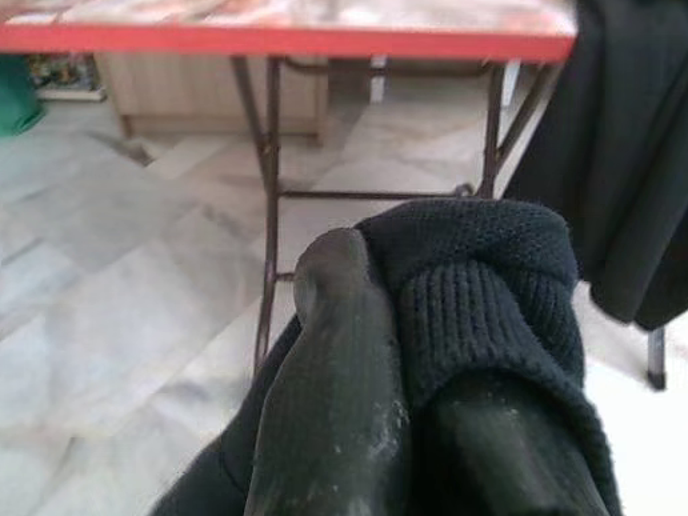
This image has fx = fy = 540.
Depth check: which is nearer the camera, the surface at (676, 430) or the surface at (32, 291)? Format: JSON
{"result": "surface at (676, 430)"}
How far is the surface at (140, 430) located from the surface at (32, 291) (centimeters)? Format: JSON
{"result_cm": 39.7}
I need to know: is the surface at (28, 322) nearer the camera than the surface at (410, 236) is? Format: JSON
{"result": false}
